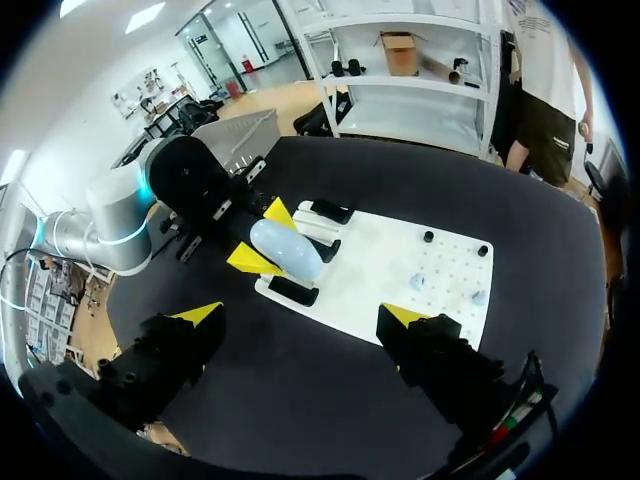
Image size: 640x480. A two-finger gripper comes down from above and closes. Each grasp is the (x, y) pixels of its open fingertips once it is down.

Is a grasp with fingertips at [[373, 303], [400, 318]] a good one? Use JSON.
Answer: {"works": false, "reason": "misses"}

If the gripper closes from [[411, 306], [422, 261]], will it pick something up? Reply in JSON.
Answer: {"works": true}

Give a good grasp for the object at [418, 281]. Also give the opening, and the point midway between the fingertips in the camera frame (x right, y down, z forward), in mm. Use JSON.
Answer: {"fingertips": [[412, 295], [421, 270]], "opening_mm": 32, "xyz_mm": [123, 56, 212]}

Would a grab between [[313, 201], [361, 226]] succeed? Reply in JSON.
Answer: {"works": true}

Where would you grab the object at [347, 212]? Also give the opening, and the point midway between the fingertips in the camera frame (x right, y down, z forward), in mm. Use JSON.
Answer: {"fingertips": [[328, 227], [340, 204]], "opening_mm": 41, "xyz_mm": [37, -25, 295]}

